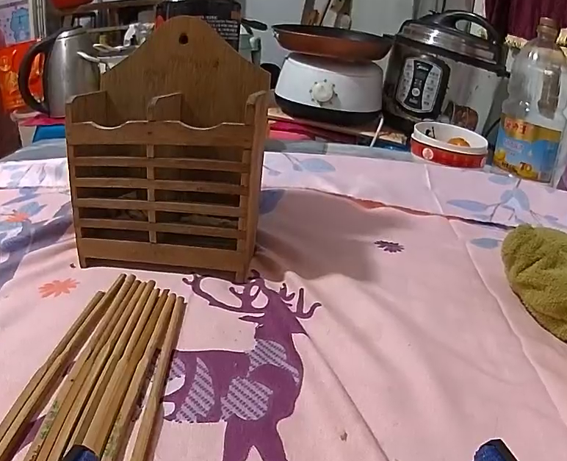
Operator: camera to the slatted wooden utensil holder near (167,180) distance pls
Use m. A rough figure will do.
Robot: 0.32 metres
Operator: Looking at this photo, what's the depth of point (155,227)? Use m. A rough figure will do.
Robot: 0.33 metres
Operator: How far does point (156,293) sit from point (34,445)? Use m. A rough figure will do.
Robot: 0.14 metres
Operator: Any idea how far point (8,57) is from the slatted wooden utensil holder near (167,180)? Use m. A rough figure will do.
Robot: 2.00 metres
